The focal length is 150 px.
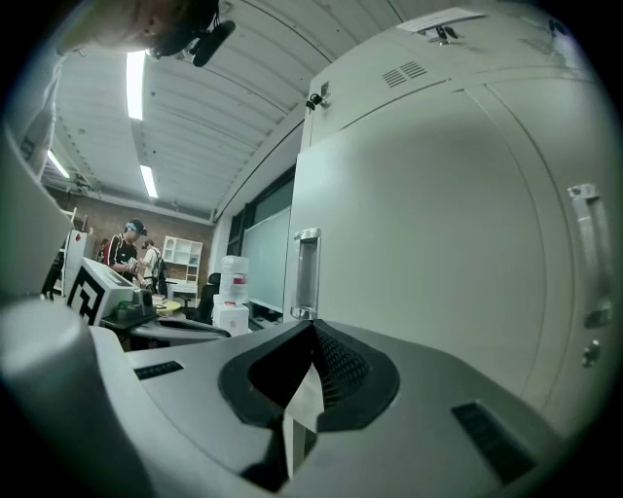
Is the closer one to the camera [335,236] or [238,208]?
[335,236]

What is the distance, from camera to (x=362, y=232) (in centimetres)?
14.0

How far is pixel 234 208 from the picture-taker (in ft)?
10.161

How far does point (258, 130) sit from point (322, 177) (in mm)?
2028

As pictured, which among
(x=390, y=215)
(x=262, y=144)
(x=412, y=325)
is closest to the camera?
(x=412, y=325)

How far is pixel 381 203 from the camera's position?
13.1 centimetres

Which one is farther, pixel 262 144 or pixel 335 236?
pixel 262 144

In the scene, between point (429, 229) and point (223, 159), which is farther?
point (223, 159)

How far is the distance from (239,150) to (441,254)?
2.504 m

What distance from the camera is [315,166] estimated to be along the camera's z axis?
0.679 ft

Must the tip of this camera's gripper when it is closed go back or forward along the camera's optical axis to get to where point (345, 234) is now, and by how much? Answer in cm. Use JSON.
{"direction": "forward", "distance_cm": 4.6}

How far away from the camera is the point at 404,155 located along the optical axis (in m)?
0.121

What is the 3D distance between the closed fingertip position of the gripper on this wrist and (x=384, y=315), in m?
0.070

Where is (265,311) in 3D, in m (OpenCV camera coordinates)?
(-0.695, 0.947, 2.059)

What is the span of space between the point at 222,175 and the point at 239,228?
108.4cm

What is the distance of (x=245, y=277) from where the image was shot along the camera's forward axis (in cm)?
135.0

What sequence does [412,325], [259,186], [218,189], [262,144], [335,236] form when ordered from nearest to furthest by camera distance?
[412,325] → [335,236] → [262,144] → [259,186] → [218,189]

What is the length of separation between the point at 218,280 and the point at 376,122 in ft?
7.419

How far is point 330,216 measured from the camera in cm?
16.8

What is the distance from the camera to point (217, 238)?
3.245 metres

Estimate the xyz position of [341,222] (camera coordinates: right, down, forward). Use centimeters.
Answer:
(3.2, -2.9, 15.8)

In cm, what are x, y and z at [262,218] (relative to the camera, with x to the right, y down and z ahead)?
(-83.9, -51.6, 241.1)

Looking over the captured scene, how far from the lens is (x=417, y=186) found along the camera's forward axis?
0.361 feet

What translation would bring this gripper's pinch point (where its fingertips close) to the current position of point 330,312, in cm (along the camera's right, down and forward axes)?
(2.6, 1.3, 3.7)

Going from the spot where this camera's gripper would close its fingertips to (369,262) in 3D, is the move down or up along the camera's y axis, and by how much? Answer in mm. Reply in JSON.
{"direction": "up", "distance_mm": 40}

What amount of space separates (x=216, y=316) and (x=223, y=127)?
85.53 inches

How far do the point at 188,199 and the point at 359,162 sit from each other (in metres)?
4.355
